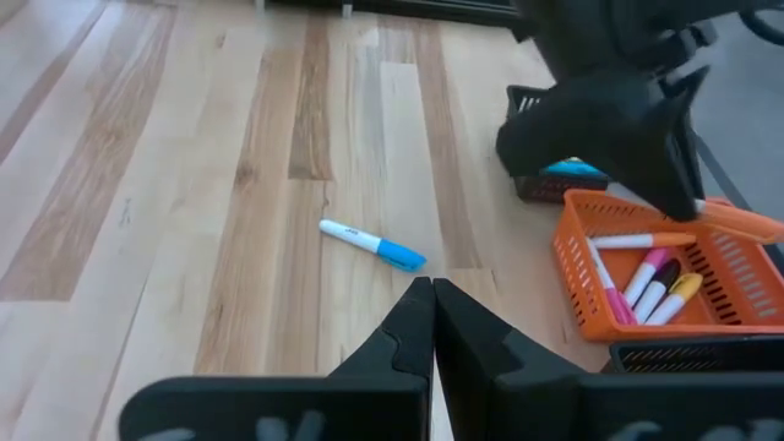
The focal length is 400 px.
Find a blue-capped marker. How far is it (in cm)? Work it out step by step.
Location: (396, 255)
Edge pixels: (322, 219), (420, 266)
Size in the image = sqrt((420 - 322)**2 + (266 - 219)**2) = 109 px
True size ~ 8.5 cm
Distance from the camera = focal length * true size / size in the image = 400 * 8.5 / 109 = 31.2 cm
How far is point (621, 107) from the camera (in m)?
0.191
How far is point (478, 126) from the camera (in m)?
0.417
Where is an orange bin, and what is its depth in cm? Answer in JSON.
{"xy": [736, 306], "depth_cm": 31.0}
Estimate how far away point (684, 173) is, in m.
0.207
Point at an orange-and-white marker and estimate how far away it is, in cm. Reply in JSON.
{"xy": [657, 239], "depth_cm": 34.1}
